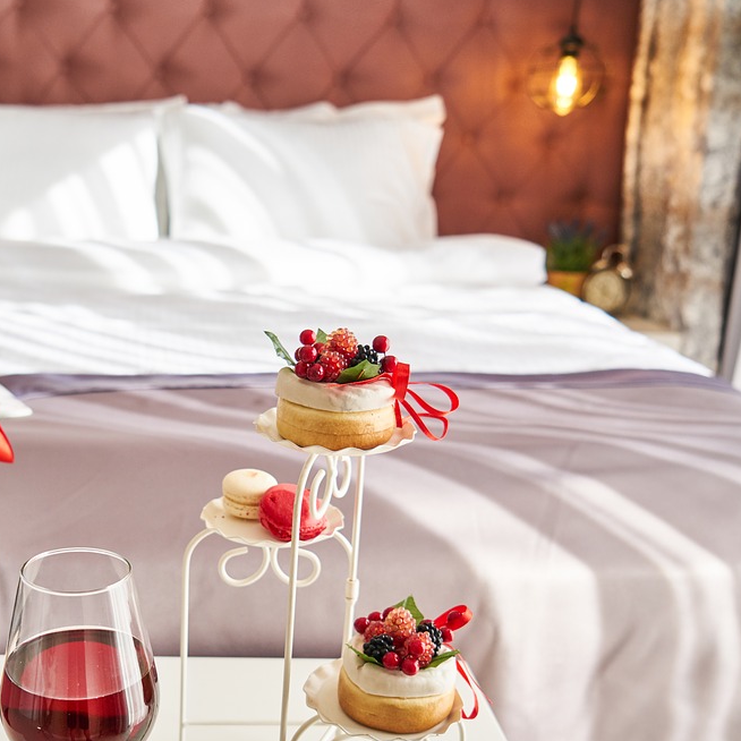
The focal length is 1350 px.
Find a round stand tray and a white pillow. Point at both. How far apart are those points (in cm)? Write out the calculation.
Round stand tray: pixel (349, 724), depth ~ 92.0 cm
White pillow: pixel (16, 169), depth ~ 251.8 cm
Offset across the image ~ 88.0 cm
Depth offset = 251.8 - 92.0 = 159.8 cm
Straight-line distance = sqrt(offset across the image**2 + depth offset**2) = sqrt(88.0**2 + 159.8**2) = 182.4 cm
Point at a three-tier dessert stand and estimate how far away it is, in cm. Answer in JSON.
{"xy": [322, 683], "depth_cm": 96.9}
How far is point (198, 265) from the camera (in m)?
2.266
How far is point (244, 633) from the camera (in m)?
1.255
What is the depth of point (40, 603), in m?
0.818
